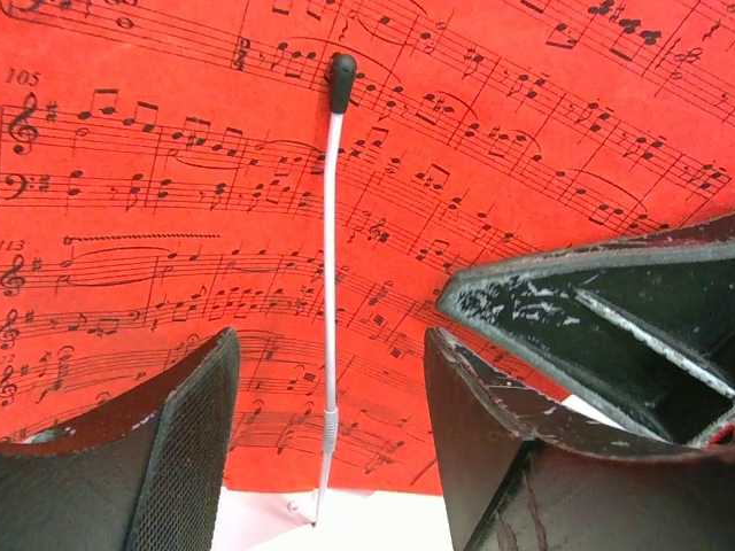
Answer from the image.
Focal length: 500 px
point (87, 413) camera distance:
8.2cm
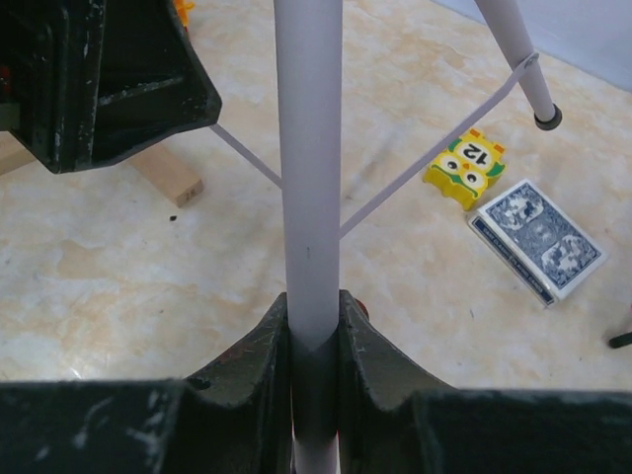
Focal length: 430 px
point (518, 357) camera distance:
29.4cm
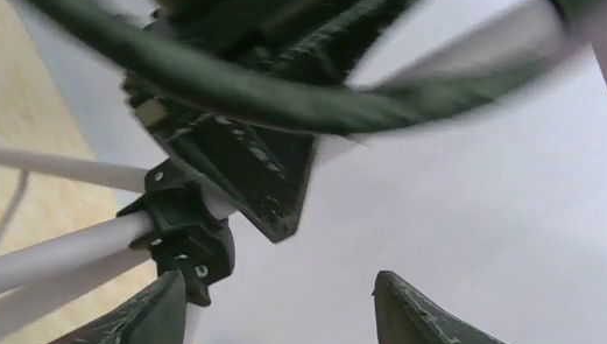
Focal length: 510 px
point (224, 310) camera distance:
67.8cm
